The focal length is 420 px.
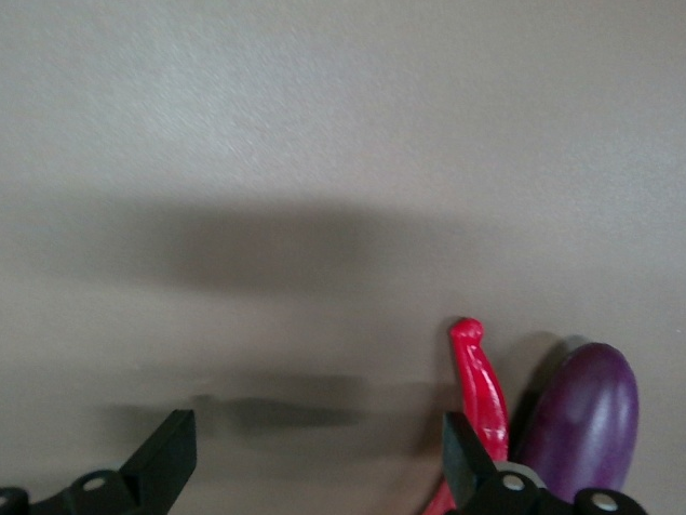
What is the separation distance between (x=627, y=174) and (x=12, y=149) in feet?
0.746

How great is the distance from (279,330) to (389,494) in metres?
0.091

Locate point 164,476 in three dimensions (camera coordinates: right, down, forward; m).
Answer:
(-0.054, 0.066, 0.125)

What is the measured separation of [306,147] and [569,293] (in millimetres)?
127

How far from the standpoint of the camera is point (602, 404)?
6.14 inches

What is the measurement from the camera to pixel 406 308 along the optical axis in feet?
0.548

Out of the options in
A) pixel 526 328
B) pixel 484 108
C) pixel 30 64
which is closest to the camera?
pixel 30 64

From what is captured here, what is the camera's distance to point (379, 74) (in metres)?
0.149

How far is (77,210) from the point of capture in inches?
5.53

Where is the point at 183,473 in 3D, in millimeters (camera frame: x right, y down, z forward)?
(-54, 72, 139)

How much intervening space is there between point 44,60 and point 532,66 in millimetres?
167

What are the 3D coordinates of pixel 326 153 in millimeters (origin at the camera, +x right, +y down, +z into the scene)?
(-6, -37, 151)

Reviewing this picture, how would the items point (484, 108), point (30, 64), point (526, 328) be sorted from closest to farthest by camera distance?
1. point (30, 64)
2. point (484, 108)
3. point (526, 328)

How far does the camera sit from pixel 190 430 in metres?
0.145

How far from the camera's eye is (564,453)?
156 mm

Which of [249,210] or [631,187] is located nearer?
[249,210]

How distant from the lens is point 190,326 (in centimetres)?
15.4

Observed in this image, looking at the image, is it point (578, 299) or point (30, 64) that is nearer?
point (30, 64)

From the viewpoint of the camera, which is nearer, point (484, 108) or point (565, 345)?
point (484, 108)

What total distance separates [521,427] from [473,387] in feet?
0.131

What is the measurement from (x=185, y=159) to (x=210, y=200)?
16 mm

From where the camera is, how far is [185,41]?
13.6cm

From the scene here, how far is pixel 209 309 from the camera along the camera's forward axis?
0.505 ft
